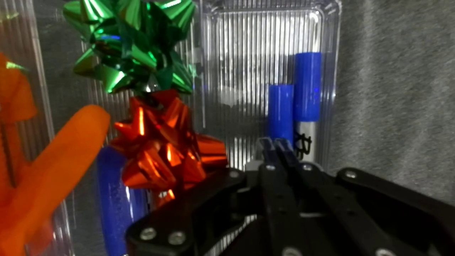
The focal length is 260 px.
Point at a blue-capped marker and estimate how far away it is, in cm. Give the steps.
Position in the image: (280, 107)
Edge pixels: (268, 116), (293, 116)
Apparent size = 293 - 268 = 25 px
Physical size ≈ 1.6 cm
Depth = focal length · physical size / apparent size = 260 · 1.6 / 25 = 16.6 cm
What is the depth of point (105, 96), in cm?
18.7
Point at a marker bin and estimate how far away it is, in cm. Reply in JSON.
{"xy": [245, 46], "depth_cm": 18.0}
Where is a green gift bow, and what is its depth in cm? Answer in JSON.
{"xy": [135, 46], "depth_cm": 11.3}
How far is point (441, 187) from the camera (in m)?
0.198
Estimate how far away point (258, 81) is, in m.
0.184
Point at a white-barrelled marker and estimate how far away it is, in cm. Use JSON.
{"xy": [308, 85], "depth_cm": 16.7}
